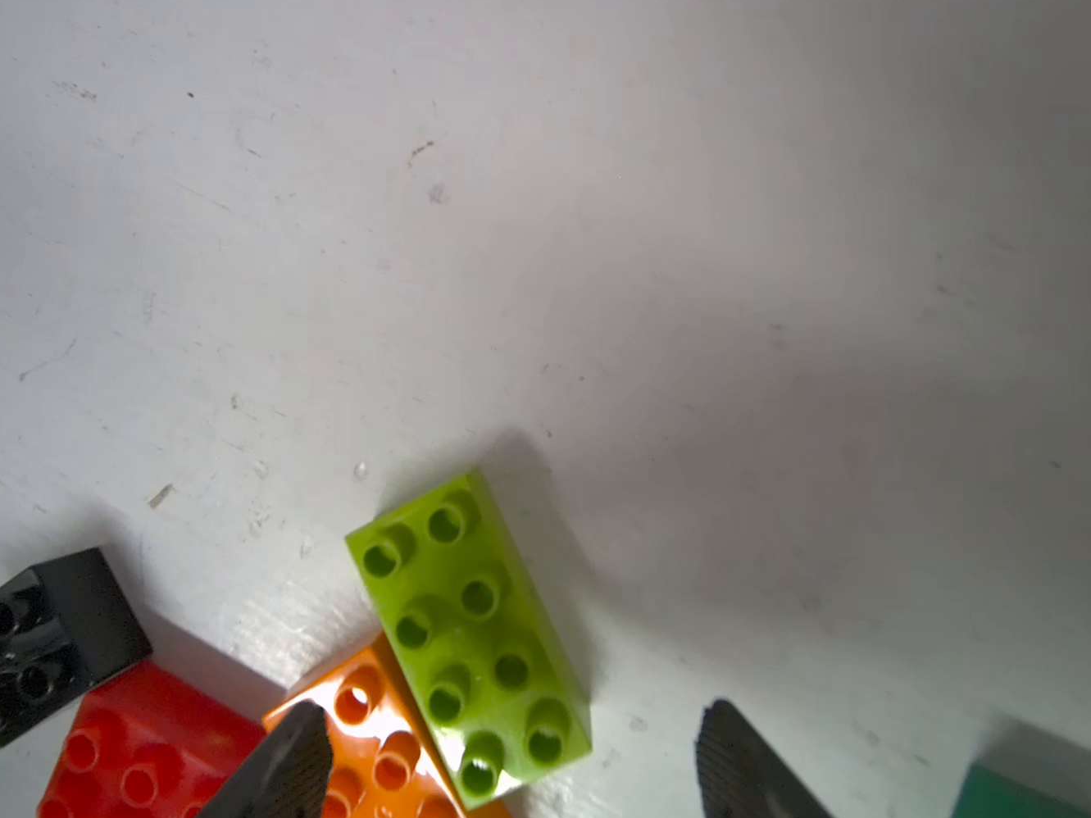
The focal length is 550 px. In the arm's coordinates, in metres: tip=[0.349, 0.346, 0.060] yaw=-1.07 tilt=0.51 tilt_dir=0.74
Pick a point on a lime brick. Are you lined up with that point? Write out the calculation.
Lime brick: at (465, 637)
Where the gripper would land: (530, 668)
Gap right in the picture ≈ -0.015 m
Gap up in the picture ≈ 0.006 m
Picture right, in the arm's axes = (cos(yaw), sin(yaw)) = (cos(-1.07), sin(-1.07)) = (0.480, -0.877)
Picture up, in the arm's axes = (-sin(yaw), cos(yaw)) = (0.877, 0.480)
Move = gap right × picture right + gap up × picture up = -0.015 × (0.480, -0.877) + 0.006 × (0.877, 0.480) = (-0.002, 0.016) m
Target = tip + move = (0.349, 0.346) + (-0.002, 0.016) = (0.347, 0.362) m
Length of the move = √((-0.002)² + 0.016²) = 0.016 m
Lined up (within 0.02 m)? 0.016 < 0.02, so yes
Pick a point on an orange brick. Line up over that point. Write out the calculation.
Orange brick: at (404, 788)
Where the gripper would land: (530, 668)
Gap right in the picture ≈ -0.027 m
Gap up in the picture ≈ -0.025 m
Picture right, in the arm's axes = (cos(yaw), sin(yaw)) = (cos(-1.07), sin(-1.07)) = (0.480, -0.877)
Picture up, in the arm's axes = (-sin(yaw), cos(yaw)) = (0.877, 0.480)
Move = gap right × picture right + gap up × picture up = -0.027 × (0.480, -0.877) + (-0.025) × (0.877, 0.480) = (-0.035, 0.012) m
Target = tip + move = (0.349, 0.346) + (-0.035, 0.012) = (0.314, 0.358) m
Length of the move = √((-0.035)² + 0.012²) = 0.037 m
Already lined up (within 0.02 m)? 0.037 ≥ 0.02, so no
